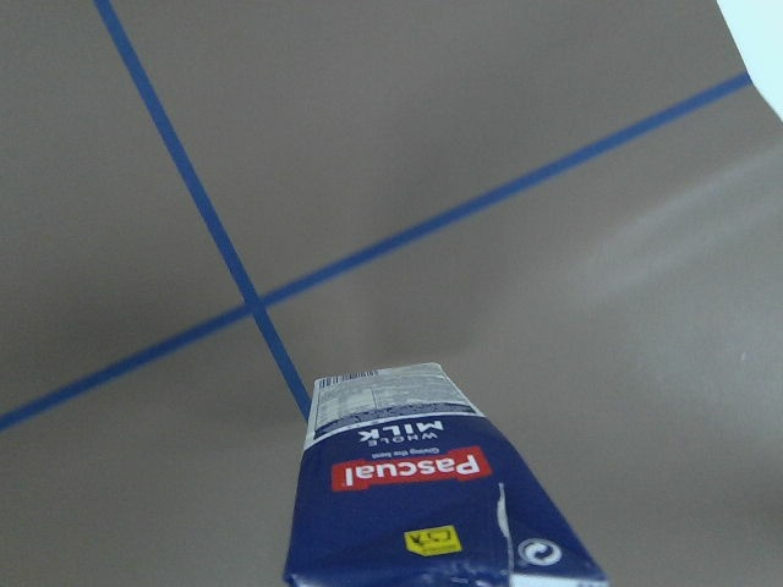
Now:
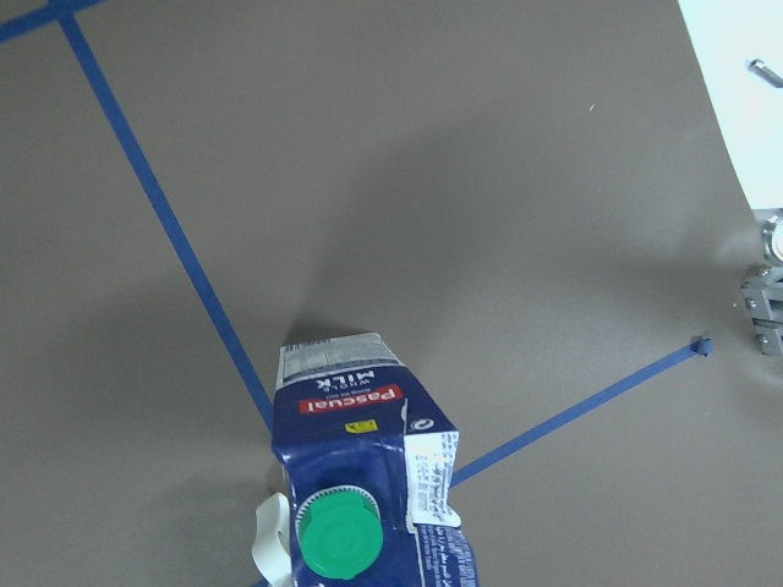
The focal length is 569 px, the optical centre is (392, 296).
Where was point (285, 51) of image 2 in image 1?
[499, 264]
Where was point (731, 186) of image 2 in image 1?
out of view
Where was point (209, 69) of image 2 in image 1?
[426, 268]
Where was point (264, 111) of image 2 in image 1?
[465, 316]
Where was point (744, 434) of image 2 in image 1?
out of view
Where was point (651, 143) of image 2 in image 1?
out of view
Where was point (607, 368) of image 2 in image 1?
out of view
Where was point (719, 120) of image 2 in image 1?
out of view
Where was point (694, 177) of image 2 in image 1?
out of view
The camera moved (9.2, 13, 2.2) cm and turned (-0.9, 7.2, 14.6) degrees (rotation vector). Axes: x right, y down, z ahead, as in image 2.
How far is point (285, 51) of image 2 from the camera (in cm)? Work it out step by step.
Match in image 1: (499, 264)
Lens distortion: small
With the camera's turn undone = (499, 264) rotated by (0.9, -7.2, -14.6) degrees = (415, 239)
Disparity in y = 239 - 51 = 188 px
Pixels from centre = 239 - 296 = -57 px
Depth = (focal length × move down - pixels from centre × move ahead) / disparity = (569 × 13 - (-57) × 2.2) / 188 = (7397 - (-125.4)) / 188 = 7522.4 / 188 = 40.0 cm
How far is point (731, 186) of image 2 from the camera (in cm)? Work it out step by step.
Match in image 1: out of view, so can't triangulate
Estimated depth ≈ 47.8 cm
